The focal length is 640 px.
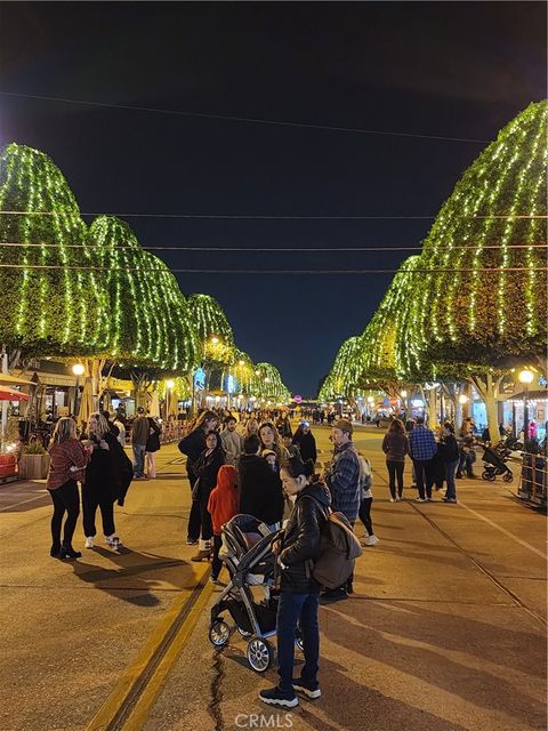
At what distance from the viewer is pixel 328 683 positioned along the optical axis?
15.1 ft

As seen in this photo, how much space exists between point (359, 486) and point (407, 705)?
312 centimetres

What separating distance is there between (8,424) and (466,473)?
1474cm

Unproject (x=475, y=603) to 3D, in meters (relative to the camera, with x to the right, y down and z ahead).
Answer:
(2.13, 2.52, 6.75)

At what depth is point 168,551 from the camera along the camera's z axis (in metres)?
8.84

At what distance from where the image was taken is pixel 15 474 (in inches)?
693

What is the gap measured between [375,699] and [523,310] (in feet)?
63.7

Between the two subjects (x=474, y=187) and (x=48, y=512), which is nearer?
(x=48, y=512)

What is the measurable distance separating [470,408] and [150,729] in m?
50.7

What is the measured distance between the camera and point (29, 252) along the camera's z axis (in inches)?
987

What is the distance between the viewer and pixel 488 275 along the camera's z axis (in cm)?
2256

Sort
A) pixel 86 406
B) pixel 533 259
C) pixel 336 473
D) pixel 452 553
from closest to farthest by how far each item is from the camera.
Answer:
pixel 336 473 < pixel 452 553 < pixel 533 259 < pixel 86 406

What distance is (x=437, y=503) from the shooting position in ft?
46.8

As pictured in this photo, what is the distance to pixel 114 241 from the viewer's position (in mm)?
38219

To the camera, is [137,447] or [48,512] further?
[137,447]

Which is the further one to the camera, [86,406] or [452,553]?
[86,406]

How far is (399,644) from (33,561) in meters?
4.98

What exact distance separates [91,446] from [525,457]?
10.8m

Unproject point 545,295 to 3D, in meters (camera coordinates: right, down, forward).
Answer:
(9.00, -2.33, 21.17)

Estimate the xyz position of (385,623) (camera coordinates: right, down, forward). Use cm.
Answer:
(105, 243, 602)

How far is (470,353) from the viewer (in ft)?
82.4

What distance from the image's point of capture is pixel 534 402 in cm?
3716

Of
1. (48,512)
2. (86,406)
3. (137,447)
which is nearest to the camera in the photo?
(48,512)
